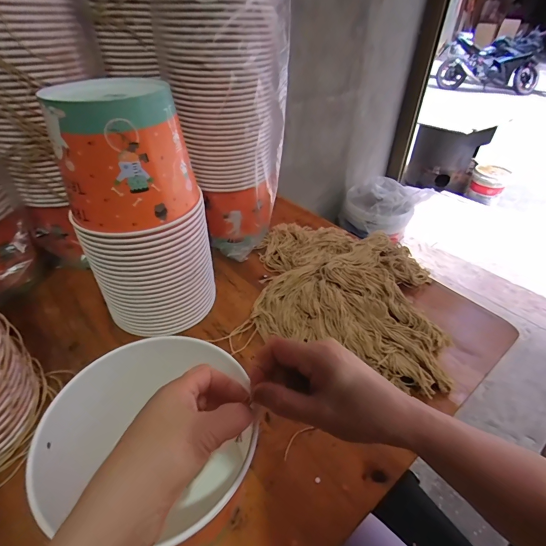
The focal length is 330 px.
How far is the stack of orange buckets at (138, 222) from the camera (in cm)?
42.6
